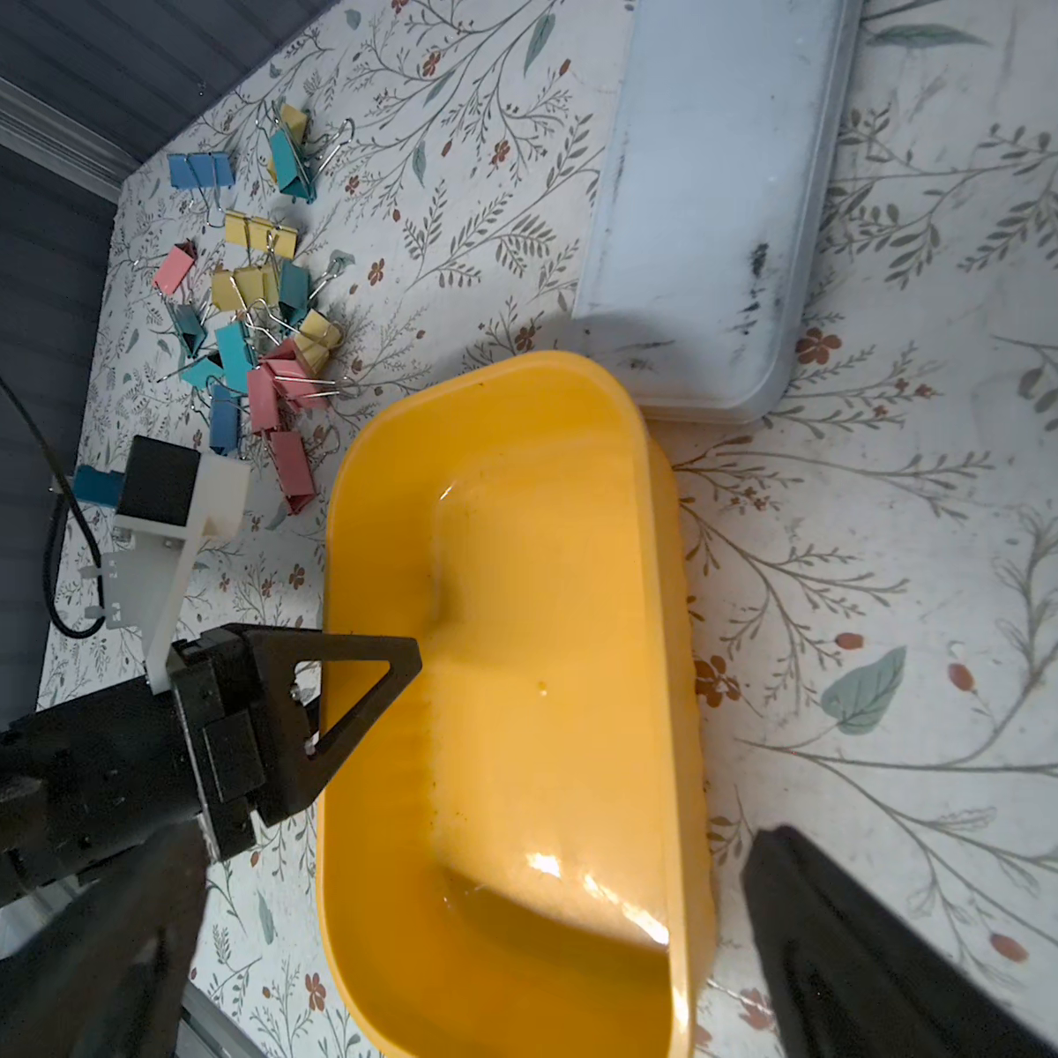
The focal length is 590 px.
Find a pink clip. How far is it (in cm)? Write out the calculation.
Position in the image: (287, 446)
Edges: (282, 430), (303, 507)
Apparent size = √((303 - 282)² + (507 - 430)²) = 80 px
Physical size ≈ 5.4 cm
Distance from the camera = focal length · physical size / apparent size = 590 · 5.4 / 80 = 39.8 cm
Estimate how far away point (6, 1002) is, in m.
0.061
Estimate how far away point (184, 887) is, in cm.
9.0
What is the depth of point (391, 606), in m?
0.302
